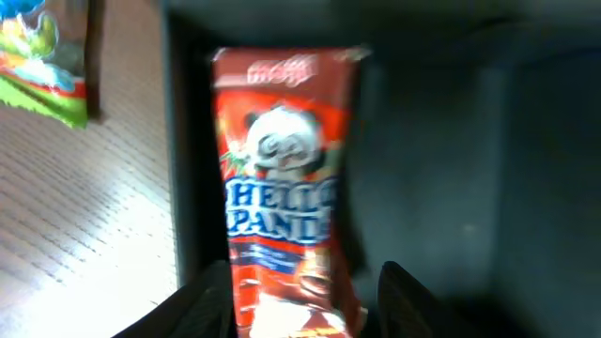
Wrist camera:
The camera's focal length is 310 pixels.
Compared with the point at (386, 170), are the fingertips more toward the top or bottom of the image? The fingertips are nearer the bottom of the image than the point at (386, 170).
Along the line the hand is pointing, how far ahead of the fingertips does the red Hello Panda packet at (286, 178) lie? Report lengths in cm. Estimated 4.3 cm.
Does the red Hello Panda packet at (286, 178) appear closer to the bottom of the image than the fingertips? No.
